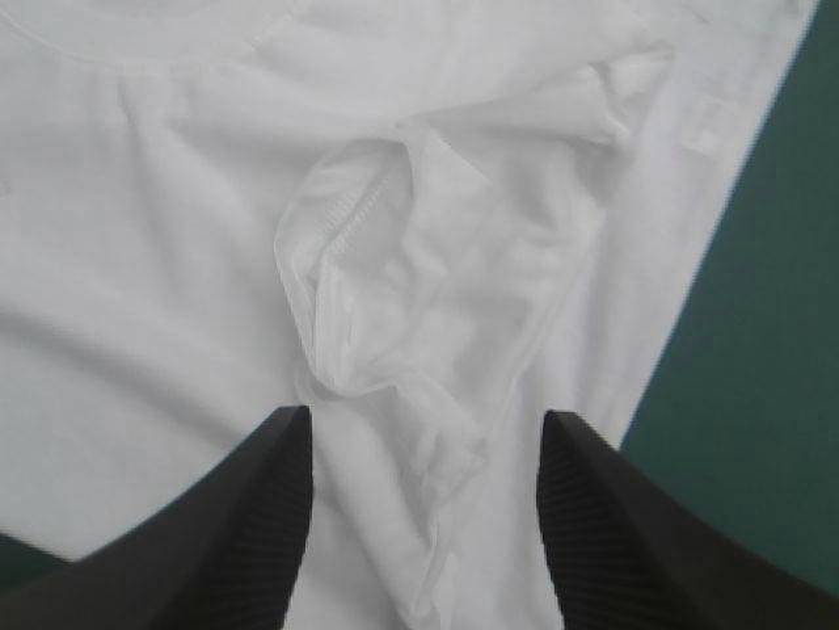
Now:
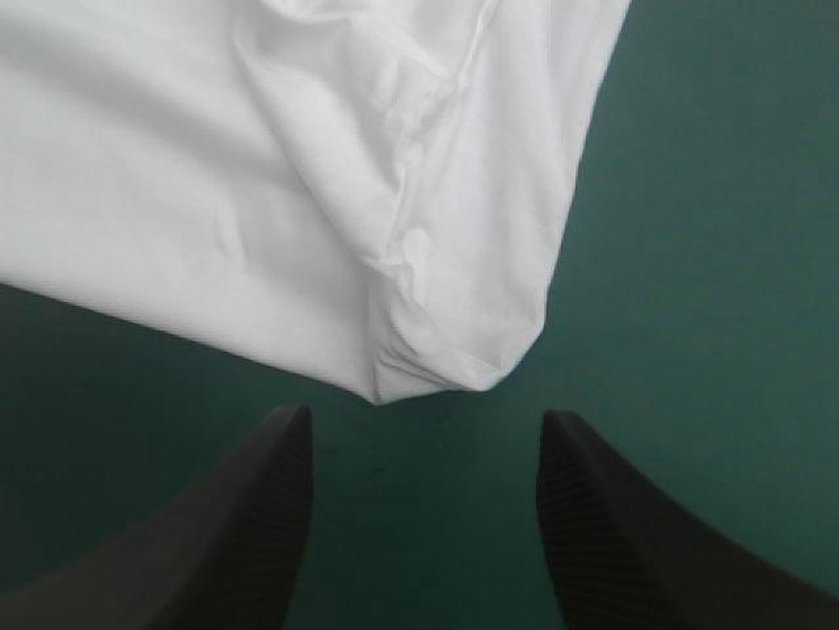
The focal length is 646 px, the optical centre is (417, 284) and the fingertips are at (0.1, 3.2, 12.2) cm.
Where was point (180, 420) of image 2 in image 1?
out of view
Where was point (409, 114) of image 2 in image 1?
[443, 485]
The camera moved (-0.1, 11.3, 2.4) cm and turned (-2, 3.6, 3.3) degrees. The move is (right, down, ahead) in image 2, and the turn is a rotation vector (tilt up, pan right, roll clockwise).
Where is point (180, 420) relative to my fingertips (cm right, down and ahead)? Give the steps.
In image 1: out of view, so can't triangulate
Depth ≈ 24.4 cm
Right of the camera = (x - centre x) · depth / focal length = (180 - 417) · 24.4 / 646 = -9.0 cm
Down from the camera = (y - centre y) · depth / focal length = (420 - 284) · 24.4 / 646 = 5.1 cm
Offset = (right, down, depth) - fingertips = (-9.0, 5.1, 24.4) - (0.1, 3.2, 12.2) = (-9.1, 1.9, 12.2) cm
Between the fingers? no
